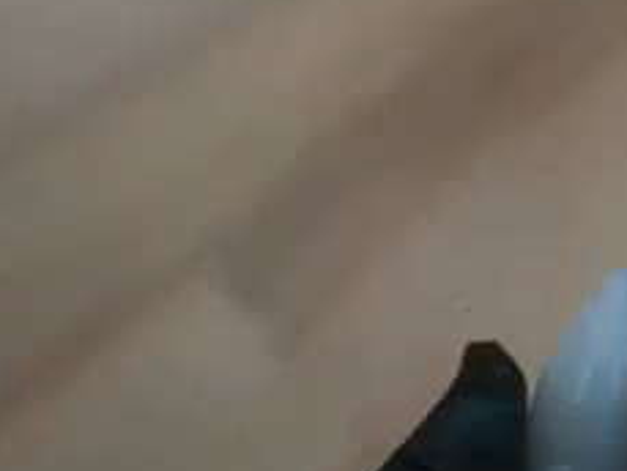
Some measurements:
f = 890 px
Q1. How far away from the viewer does point (239, 15) sit? Measure in cm. No need to be exact. Reply in plain English.
A1. That's 17 centimetres.

Q2. Estimate the distance between the camera and point (264, 420). Measure in cm. No need to be exact. Reply in plain English.
A2. I'd say 16 centimetres.

Q3. Measure the straight-line distance from point (343, 447) to point (17, 444). Measure in cm. No need to be exact. Reply in plain English.
A3. Roughly 5 centimetres in a straight line.

Q4. I want to know how far point (209, 387) is from point (264, 420). Measure in cm. No need to be exact. Reply in plain English.
A4. Approximately 1 centimetre.

Q5. Estimate the camera's range to point (343, 447). Measure in cm. No need to be exact. Reply in plain English.
A5. 16 centimetres, roughly.

